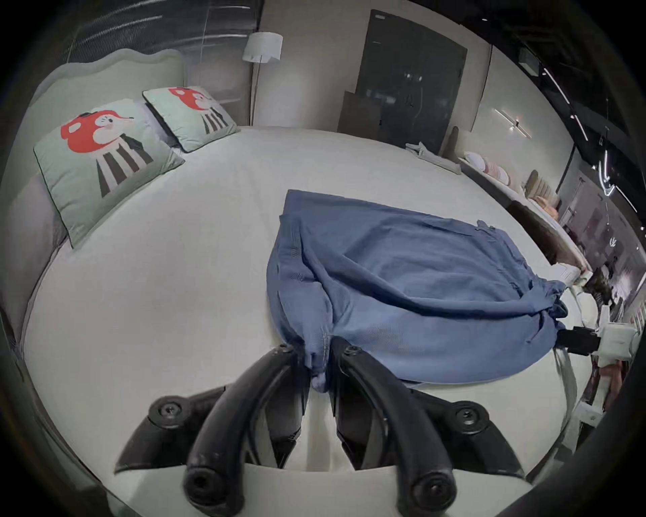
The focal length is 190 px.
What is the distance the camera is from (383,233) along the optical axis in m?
0.291

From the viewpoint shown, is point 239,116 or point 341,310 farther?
point 239,116

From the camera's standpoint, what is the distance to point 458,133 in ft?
6.266

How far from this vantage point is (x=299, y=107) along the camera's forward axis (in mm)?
1962

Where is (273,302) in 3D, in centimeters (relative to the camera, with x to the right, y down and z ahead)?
(-4.8, 4.3, 17.7)

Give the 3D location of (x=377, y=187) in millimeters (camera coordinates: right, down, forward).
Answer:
(133, -174, 438)

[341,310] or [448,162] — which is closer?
[341,310]

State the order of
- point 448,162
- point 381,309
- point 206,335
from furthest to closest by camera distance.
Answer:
point 448,162, point 381,309, point 206,335

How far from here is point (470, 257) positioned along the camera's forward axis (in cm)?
27.9

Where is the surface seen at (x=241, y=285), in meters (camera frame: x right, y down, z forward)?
(-0.090, 0.030, 0.195)

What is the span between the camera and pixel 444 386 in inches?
5.59

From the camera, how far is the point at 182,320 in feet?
0.502

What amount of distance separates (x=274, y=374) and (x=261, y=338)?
0.330 feet

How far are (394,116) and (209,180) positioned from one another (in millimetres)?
2751

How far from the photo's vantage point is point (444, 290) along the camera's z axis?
217 millimetres

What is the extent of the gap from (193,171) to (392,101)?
2.723m

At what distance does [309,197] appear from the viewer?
34.3 cm

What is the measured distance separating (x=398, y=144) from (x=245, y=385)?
10.098 ft

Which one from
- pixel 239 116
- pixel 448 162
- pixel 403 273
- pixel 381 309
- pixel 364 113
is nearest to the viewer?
pixel 381 309

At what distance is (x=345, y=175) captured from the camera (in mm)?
461

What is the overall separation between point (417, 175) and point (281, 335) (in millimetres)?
686

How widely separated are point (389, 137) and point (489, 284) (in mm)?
2801

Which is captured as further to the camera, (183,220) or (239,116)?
(239,116)
